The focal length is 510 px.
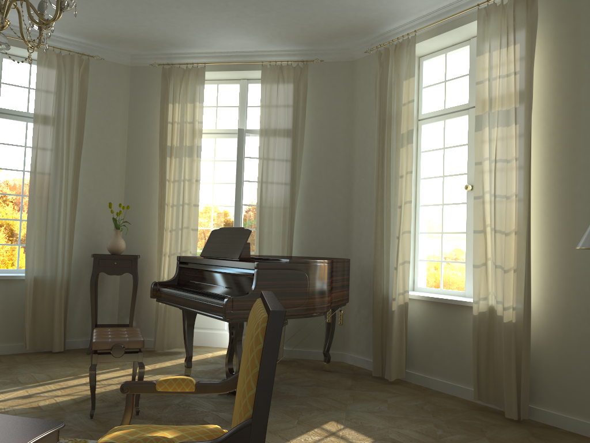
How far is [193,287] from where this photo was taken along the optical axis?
4.61m

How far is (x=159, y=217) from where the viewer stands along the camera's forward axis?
20.0 feet

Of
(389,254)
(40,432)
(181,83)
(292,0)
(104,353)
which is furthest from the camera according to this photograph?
(181,83)

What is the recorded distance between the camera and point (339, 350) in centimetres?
585

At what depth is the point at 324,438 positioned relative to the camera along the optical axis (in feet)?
11.3

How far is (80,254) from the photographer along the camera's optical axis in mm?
6065

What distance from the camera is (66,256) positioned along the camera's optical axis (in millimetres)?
5823

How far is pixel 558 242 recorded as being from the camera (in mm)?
3931

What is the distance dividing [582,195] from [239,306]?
2.67m

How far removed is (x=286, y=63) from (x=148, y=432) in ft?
16.6

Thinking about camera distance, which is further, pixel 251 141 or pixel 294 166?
pixel 251 141

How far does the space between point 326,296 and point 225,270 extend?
2.83 ft

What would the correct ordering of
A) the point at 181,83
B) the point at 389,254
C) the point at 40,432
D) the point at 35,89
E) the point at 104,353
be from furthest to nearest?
the point at 181,83, the point at 35,89, the point at 389,254, the point at 104,353, the point at 40,432

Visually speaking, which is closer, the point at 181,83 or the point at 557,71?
the point at 557,71

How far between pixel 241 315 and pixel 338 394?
1.42 meters

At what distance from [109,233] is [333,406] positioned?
362 centimetres

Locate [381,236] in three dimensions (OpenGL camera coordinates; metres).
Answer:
(0.88, -0.16, -5.22)

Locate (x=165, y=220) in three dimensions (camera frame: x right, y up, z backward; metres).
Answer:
(-1.55, 0.02, -6.11)

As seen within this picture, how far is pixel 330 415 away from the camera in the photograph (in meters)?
3.94

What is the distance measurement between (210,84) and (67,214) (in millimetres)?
2388

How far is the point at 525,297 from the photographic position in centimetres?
393

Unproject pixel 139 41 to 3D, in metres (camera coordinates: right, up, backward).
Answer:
(-1.81, 2.09, -5.93)

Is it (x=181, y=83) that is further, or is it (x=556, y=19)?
(x=181, y=83)
